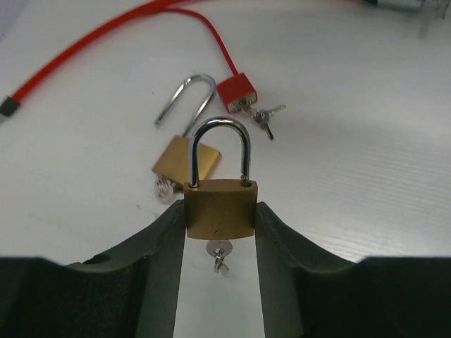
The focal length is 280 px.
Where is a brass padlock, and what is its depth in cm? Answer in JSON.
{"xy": [220, 205], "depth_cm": 13.5}
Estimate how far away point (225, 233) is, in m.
0.144
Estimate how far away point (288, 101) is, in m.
0.274
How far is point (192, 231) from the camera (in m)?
0.144
